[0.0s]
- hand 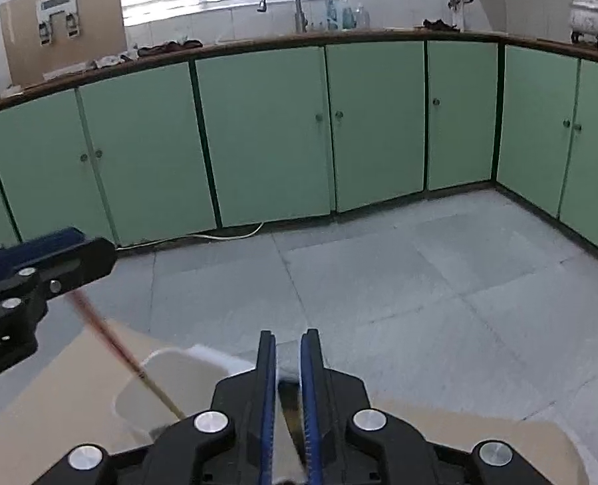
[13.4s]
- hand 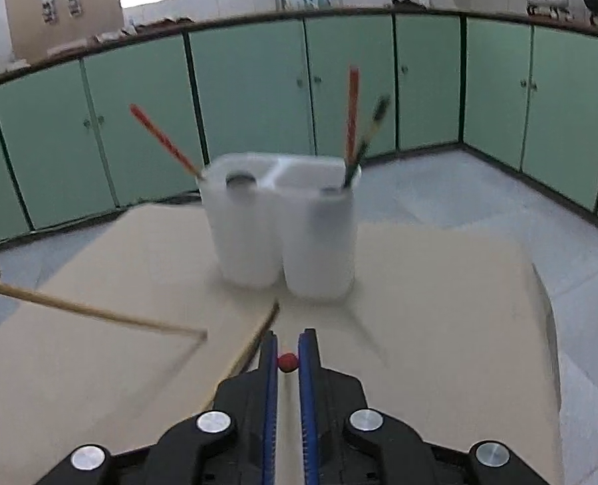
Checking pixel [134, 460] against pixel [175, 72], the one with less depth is pixel [134, 460].
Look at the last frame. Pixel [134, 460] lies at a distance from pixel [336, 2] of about 236.3 centimetres.
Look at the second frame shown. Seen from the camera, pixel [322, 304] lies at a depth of 39.4 centimetres.
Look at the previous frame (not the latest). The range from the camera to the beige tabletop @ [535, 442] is 29.0 centimetres.
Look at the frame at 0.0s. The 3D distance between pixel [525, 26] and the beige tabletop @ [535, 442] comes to 246.7 centimetres.
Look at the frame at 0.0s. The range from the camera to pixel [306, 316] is 124.0 centimetres.
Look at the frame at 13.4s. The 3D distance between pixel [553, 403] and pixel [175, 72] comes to 160.9 centimetres.
